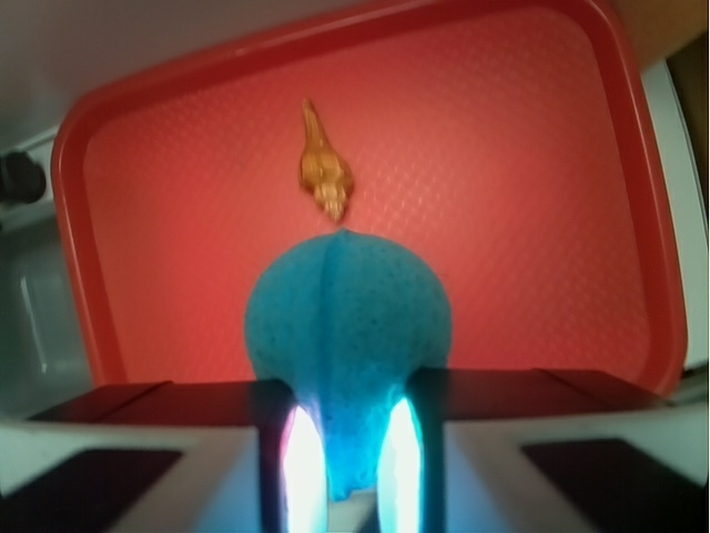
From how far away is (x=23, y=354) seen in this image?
0.983ft

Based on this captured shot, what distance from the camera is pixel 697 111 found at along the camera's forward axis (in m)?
0.221

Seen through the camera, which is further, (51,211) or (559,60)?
(51,211)

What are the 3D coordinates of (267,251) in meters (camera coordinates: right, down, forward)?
(-0.049, -0.014, 0.259)

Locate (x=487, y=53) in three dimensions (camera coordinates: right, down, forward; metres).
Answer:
(0.100, -0.145, 0.234)

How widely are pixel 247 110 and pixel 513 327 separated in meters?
0.236

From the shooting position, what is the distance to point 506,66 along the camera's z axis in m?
0.233

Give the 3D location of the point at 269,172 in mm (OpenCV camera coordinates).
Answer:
(-48, -70, 256)

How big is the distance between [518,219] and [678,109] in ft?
0.470

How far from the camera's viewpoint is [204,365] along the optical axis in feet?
0.883

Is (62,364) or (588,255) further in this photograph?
(62,364)

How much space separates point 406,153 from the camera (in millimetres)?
244

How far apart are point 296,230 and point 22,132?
24.7cm

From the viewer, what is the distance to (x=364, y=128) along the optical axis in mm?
246

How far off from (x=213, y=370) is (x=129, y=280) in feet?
0.310

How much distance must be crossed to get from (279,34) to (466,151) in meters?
0.148

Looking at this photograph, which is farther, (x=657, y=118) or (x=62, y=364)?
(x=62, y=364)

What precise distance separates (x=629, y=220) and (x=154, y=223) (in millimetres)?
332

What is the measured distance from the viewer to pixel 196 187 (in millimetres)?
263

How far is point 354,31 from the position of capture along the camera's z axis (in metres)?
0.236

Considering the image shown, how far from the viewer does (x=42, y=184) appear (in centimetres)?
28.2
